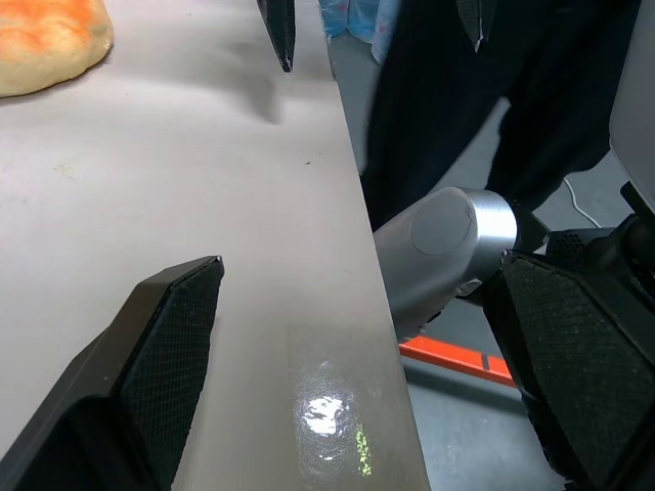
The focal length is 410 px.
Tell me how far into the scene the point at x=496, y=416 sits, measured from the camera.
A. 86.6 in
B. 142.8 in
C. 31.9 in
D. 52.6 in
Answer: C.
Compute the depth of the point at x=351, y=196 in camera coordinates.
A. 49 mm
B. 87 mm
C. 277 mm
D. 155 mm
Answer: D.
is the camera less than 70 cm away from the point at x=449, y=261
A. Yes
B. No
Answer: A.
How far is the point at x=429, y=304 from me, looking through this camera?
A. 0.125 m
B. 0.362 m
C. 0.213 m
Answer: B.
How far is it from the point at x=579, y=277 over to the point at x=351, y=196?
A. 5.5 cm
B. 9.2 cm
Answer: B.
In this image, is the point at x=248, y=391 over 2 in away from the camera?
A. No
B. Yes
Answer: B.
